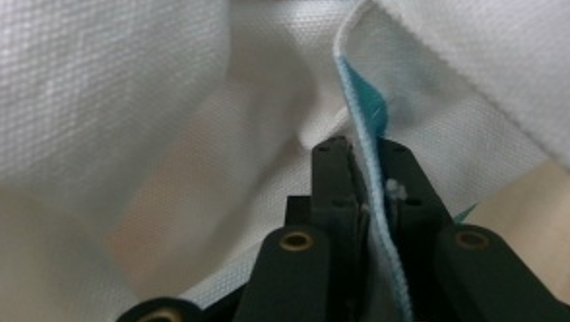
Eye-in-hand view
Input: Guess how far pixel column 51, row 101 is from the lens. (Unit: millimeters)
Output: 94 millimeters.
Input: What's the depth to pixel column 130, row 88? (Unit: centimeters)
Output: 10.1 centimeters.
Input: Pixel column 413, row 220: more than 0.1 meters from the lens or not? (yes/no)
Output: No.
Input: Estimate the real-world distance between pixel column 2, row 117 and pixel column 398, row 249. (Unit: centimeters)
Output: 8.5 centimeters.
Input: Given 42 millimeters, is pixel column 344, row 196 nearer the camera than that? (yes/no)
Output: No.
